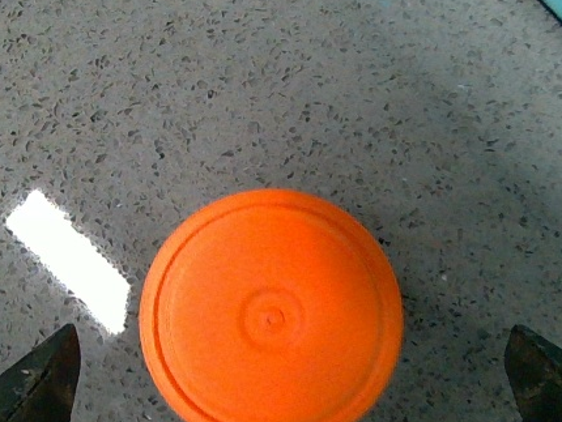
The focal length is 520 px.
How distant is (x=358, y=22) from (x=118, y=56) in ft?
0.258

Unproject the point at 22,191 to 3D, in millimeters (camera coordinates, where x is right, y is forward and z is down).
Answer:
(-83, 161, -6)

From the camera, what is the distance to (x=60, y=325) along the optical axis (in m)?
0.159

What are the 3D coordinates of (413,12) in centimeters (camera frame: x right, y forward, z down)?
(4.3, 17.4, -6.5)

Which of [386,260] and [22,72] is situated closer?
[386,260]

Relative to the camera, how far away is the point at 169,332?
8.6 cm

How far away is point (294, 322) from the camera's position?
0.088 metres

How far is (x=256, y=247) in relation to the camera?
3.46 inches

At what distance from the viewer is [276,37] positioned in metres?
0.170

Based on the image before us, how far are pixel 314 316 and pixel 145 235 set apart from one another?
0.294ft

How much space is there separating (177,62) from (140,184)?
1.63 inches

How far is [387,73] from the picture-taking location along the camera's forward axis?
17.2cm

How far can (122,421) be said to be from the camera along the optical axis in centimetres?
15.9

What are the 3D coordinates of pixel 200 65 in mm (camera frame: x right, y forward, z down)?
(-26, 167, -47)

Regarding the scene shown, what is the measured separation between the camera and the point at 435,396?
0.168 m

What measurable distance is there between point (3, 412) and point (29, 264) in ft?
0.328

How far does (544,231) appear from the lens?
173 millimetres

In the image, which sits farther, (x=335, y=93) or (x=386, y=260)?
(x=335, y=93)

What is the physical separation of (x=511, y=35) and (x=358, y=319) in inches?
5.15

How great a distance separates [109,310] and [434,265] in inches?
4.12

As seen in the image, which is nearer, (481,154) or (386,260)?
(386,260)
